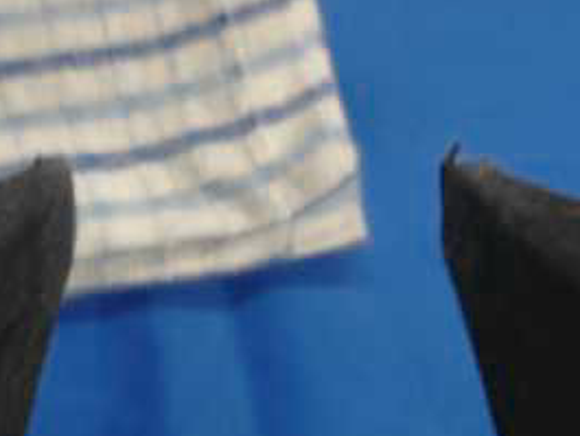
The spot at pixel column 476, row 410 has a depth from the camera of three hundred thirty-three millimetres.
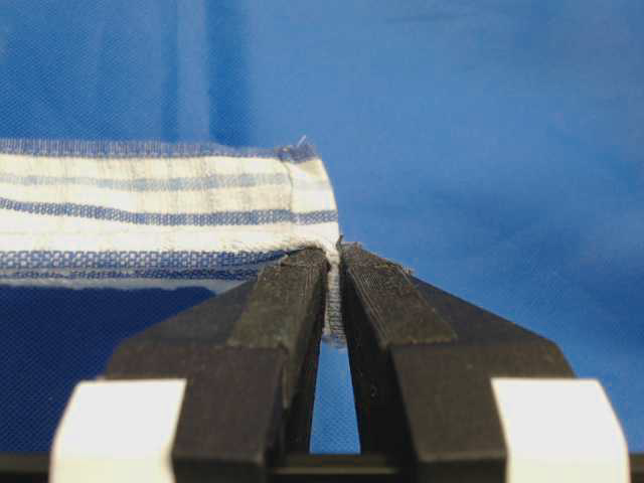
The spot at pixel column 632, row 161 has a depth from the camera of two hundred ninety-three millimetres.
